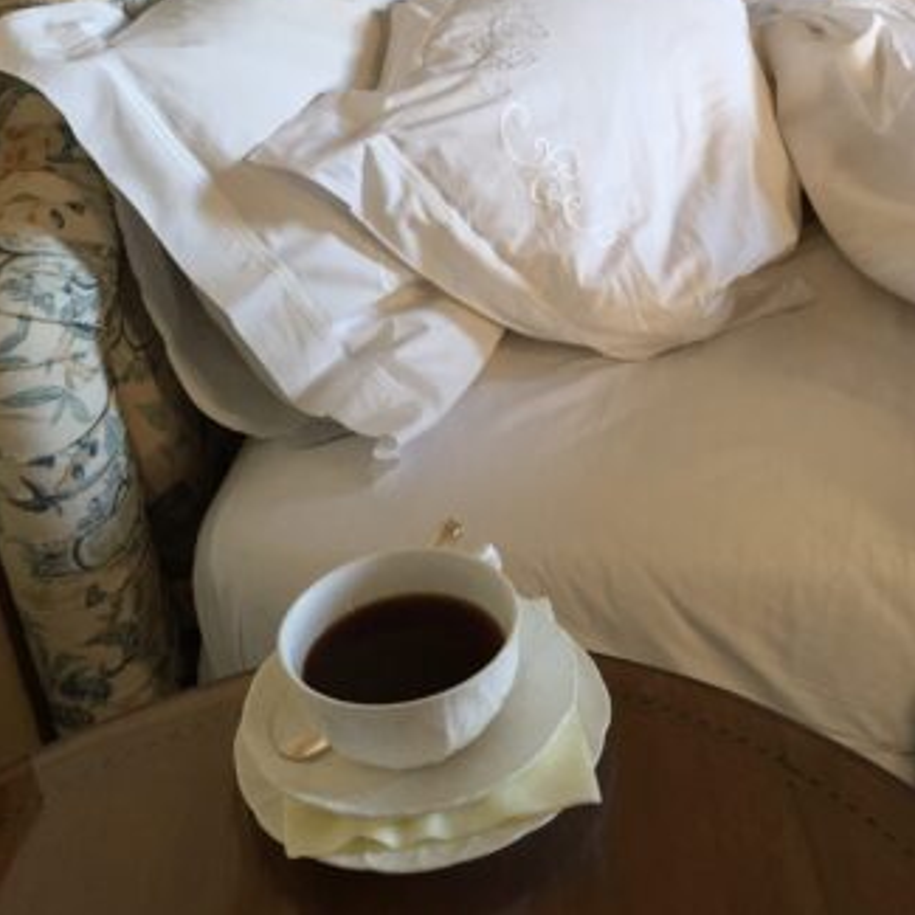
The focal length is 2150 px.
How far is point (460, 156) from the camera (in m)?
1.22
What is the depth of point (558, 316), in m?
1.25
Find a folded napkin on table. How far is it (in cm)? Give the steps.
Pixel: (460, 820)
Edge pixels: (285, 848), (592, 770)
Size in the image = sqrt((592 - 285)^2 + (848 - 770)^2) = 317 px
Physical size ≈ 12.7 cm
Distance = focal length * physical size / size in the image = 2150 * 12.7 / 317 = 86.1 cm
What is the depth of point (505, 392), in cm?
124.9
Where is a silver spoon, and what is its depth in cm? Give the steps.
Pixel: (313, 739)
Edge pixels: (291, 758), (457, 522)
Size in the image = sqrt((457 - 291)^2 + (758 - 522)^2) = 289 px
Physical size ≈ 11.8 cm
Distance = focal length * physical size / size in the image = 2150 * 11.8 / 289 = 87.8 cm
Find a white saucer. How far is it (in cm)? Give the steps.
Pixel: (432, 851)
Edge pixels: (268, 834), (603, 741)
Size in the image = sqrt((603 - 268)^2 + (834 - 741)^2) = 348 px
Physical size ≈ 14.3 cm
Distance = focal length * physical size / size in the image = 2150 * 14.3 / 348 = 88.3 cm
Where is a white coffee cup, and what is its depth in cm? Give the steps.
Pixel: (426, 713)
Edge pixels: (336, 750), (491, 553)
Size in the image = sqrt((491 - 336)^2 + (750 - 553)^2) = 251 px
Physical size ≈ 10.0 cm
Distance = focal length * physical size / size in the image = 2150 * 10.0 / 251 = 85.7 cm
